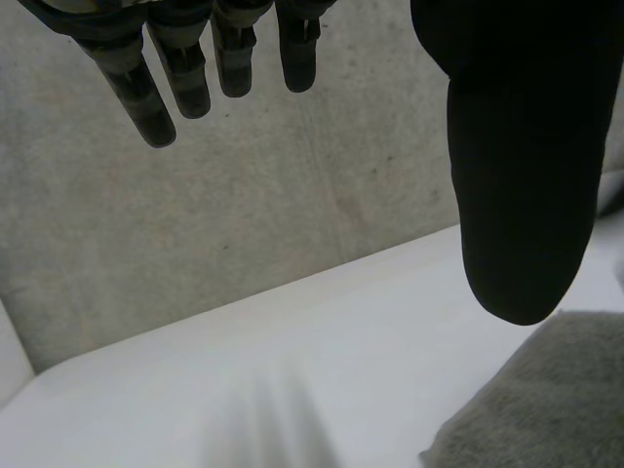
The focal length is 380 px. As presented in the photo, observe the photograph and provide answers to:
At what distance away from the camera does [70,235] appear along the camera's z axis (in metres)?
0.63

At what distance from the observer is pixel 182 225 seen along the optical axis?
2.184ft

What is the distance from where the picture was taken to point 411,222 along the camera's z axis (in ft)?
2.50

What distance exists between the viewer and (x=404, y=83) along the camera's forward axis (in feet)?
2.38

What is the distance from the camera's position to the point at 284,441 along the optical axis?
34.0 centimetres

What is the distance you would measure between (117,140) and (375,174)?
0.46m

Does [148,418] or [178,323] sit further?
[178,323]

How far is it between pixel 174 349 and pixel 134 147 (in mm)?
336

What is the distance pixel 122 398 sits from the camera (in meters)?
0.47

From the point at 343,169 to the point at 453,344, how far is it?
0.41m

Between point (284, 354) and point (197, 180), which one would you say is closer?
point (284, 354)

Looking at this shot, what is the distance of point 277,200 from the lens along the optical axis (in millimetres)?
698

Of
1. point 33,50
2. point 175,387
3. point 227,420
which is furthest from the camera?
point 33,50

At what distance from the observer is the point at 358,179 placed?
728mm

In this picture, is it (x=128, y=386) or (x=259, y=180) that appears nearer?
(x=128, y=386)

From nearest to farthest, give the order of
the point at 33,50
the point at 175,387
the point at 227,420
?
1. the point at 227,420
2. the point at 175,387
3. the point at 33,50

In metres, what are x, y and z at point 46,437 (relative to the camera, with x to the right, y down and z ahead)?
(-0.302, 0.227, 0.430)

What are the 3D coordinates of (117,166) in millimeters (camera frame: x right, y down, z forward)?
(-324, -118, 631)

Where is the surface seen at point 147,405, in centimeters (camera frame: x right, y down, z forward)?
(-19.5, 19.8, 44.8)

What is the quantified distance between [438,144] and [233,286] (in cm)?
48.2

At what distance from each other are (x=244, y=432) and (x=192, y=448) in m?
0.05

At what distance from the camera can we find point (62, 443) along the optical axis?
1.358ft

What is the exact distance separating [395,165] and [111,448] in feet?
2.04
